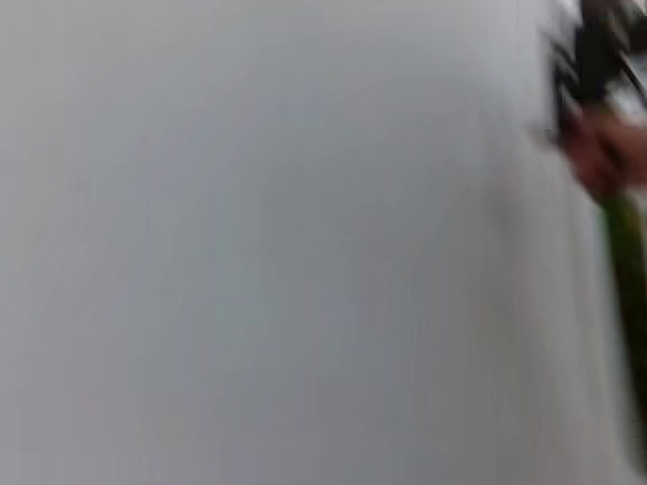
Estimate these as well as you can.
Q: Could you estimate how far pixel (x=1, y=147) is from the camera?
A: Approx. 0.229 metres.
